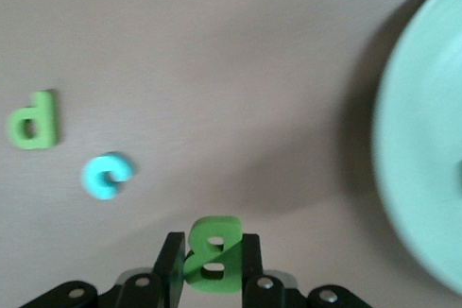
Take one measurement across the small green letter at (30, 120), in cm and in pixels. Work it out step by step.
Real span ≈ 2.6 cm
Opposite edges: (7, 121), (55, 119)
Apparent span = √((55 - 7)² + (121 - 119)²) = 48 px
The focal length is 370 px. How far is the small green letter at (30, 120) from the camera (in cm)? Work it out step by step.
Depth = focal length · real span / apparent span = 370 · 2.6 / 48 = 20.0 cm
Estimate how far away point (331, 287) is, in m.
0.111
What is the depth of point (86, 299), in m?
0.107
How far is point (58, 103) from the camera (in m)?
0.208
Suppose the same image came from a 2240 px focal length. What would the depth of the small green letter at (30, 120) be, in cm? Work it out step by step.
Depth = focal length · real span / apparent span = 2240 · 2.6 / 48 = 121.3 cm
